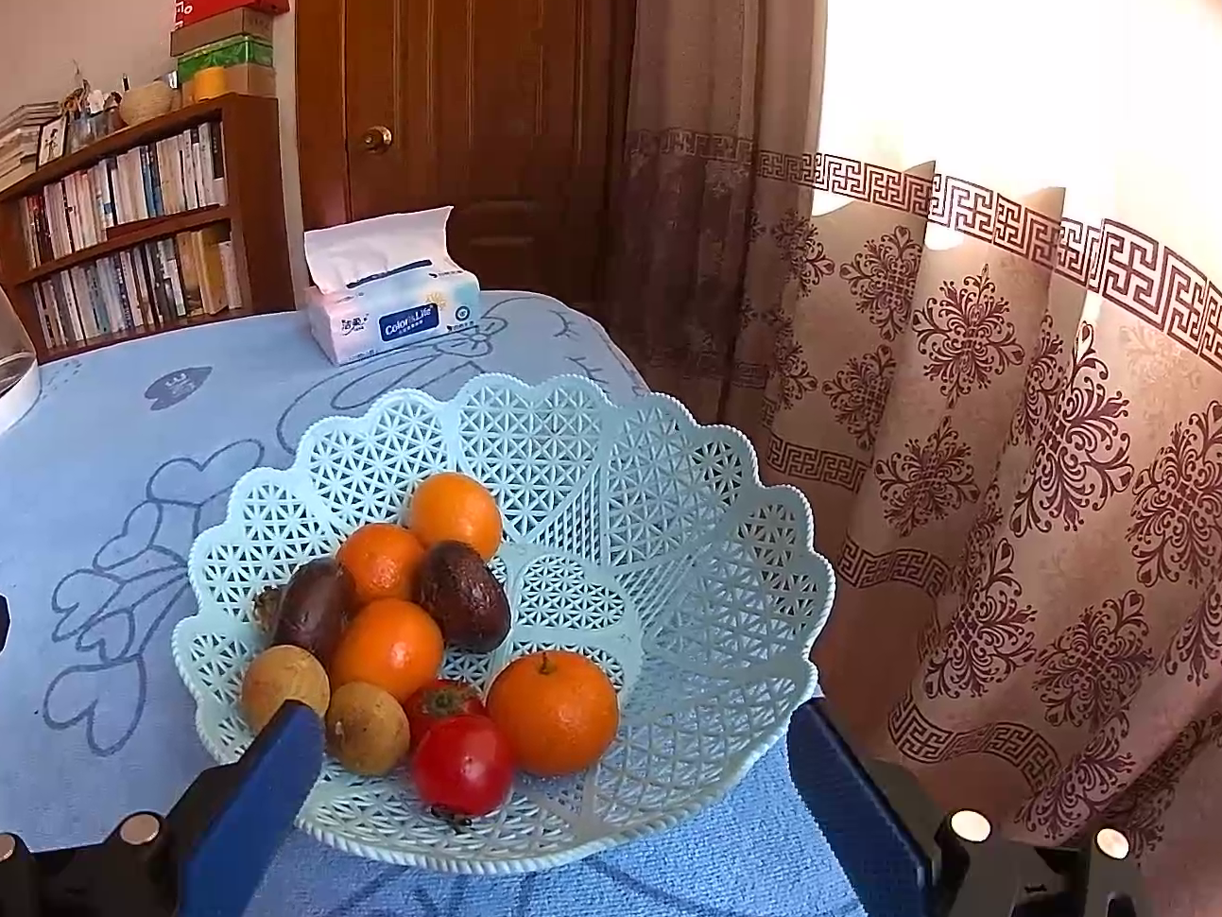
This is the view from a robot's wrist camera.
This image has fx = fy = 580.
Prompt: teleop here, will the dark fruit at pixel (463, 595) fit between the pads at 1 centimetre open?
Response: No.

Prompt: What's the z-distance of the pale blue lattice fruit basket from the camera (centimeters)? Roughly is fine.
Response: Roughly 24 centimetres.

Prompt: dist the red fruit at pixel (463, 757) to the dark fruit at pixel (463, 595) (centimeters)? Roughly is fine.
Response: Roughly 6 centimetres.

